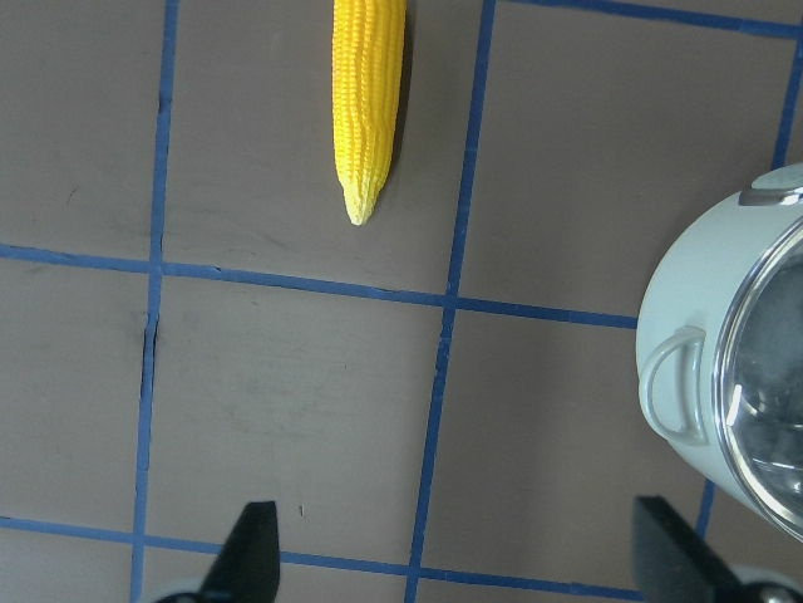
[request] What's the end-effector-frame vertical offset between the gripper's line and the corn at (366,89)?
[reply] 18.0 centimetres up
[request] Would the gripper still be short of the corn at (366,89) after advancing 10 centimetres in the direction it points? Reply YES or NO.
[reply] YES
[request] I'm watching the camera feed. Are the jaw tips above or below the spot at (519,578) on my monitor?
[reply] above
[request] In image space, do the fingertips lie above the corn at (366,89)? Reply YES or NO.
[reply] NO
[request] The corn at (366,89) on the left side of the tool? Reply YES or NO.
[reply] YES
